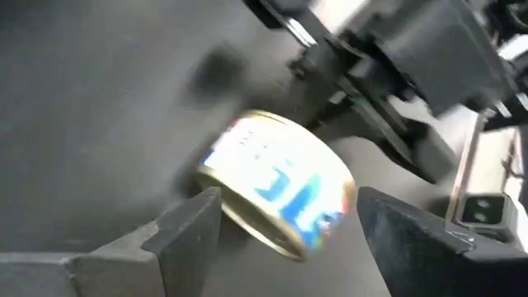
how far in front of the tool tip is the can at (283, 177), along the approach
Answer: 2.1 centimetres
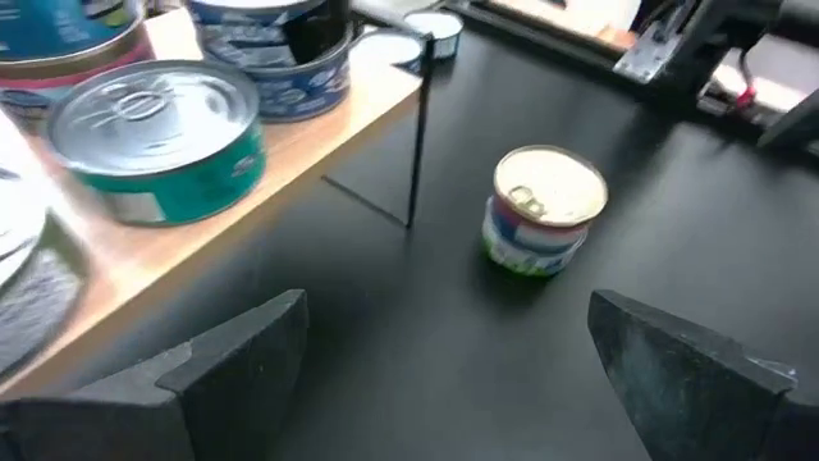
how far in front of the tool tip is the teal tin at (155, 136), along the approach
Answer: 8.3 centimetres
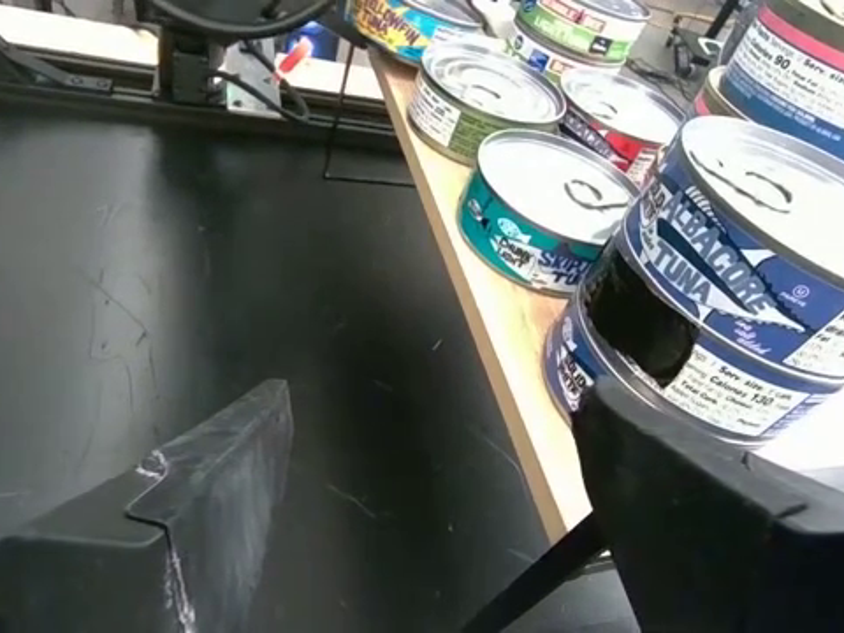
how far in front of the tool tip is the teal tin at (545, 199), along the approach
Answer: 15.7 centimetres
